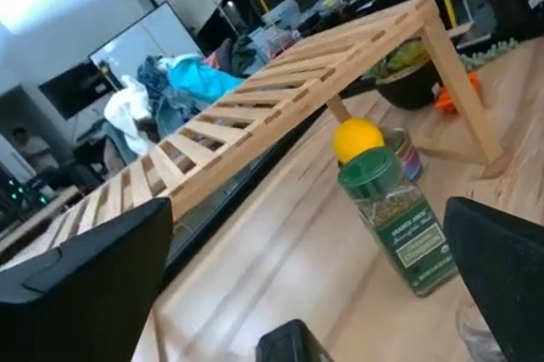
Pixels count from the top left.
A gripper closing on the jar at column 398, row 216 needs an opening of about 0.042 m.
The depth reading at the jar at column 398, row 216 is 0.267 m.
